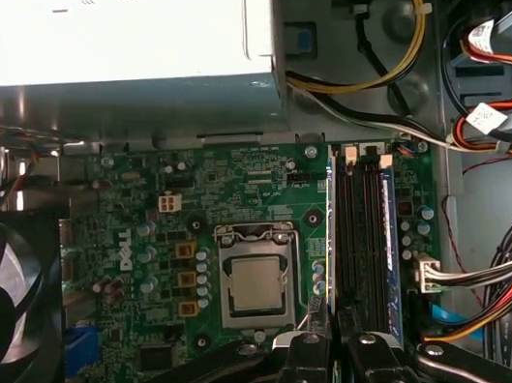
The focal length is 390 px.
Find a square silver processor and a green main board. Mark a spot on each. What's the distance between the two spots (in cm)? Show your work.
Square silver processor: at (256, 287), depth: about 24.1 cm
Green main board: at (228, 184), depth: about 25.0 cm
Difference across the image: about 6.8 cm
Depth difference = 25.0 - 24.1 = 0.9 cm
Straight-line distance = sqrt(difference across the image^2 + depth difference^2) = sqrt(6.8^2 + 0.9^2) = 6.9 cm
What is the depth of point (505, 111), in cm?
20.4
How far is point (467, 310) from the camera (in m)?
0.26
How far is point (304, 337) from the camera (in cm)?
10.8
